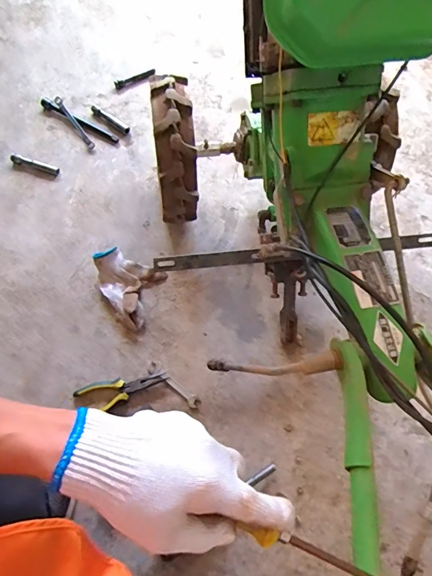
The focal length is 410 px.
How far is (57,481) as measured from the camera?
0.29 m

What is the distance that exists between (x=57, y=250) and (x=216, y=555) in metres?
0.74

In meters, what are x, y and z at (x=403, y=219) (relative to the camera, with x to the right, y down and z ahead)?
(0.484, -0.177, 1.057)

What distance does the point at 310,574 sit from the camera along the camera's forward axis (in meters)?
0.74

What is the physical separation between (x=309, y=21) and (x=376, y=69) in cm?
19.9

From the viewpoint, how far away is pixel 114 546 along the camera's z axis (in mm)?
735

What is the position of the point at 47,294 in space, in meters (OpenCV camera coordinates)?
(-0.386, 0.014, 0.934)

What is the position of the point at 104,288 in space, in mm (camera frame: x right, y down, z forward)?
(-249, 1, 916)

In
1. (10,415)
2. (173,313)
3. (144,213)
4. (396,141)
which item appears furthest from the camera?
(144,213)

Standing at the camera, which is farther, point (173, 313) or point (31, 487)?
point (173, 313)

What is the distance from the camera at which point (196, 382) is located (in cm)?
85.5

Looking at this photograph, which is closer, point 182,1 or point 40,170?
point 40,170

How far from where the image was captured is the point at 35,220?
3.260 feet

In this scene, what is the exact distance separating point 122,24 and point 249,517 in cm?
144.4

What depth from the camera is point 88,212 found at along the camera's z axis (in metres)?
1.05

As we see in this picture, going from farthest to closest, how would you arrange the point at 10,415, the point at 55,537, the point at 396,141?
the point at 396,141 → the point at 55,537 → the point at 10,415

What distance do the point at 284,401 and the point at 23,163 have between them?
34.56 inches

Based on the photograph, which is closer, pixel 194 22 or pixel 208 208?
pixel 208 208

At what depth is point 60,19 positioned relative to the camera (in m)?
1.29

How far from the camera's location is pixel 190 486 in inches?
11.62

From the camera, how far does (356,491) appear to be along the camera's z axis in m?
0.42

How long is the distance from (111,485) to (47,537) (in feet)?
0.50

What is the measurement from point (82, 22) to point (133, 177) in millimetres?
623
